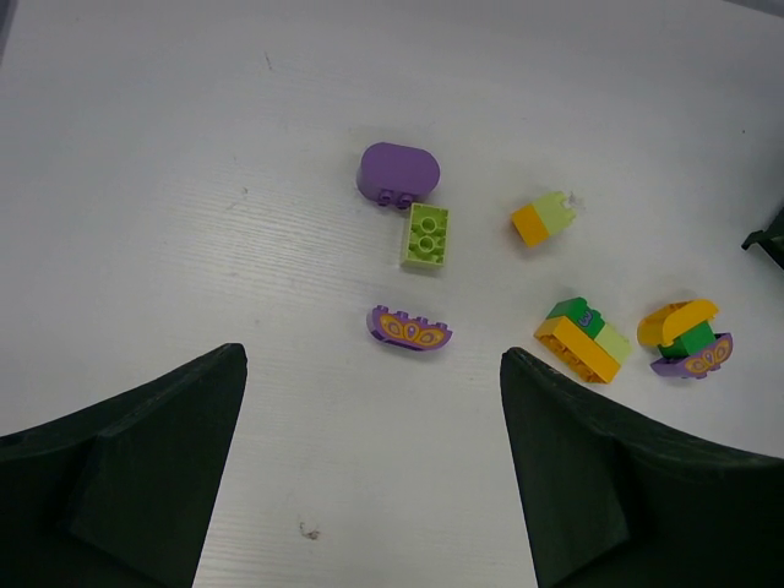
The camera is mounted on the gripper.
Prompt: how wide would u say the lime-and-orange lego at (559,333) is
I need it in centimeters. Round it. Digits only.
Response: 3

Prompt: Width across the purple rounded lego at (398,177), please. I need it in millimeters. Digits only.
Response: 61

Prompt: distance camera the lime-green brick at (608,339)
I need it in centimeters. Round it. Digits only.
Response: 38

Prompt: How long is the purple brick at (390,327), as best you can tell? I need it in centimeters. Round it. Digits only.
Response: 6

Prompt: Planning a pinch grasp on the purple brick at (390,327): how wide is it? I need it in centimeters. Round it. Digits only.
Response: 2

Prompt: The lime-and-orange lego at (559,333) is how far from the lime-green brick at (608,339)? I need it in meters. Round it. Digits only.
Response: 0.04

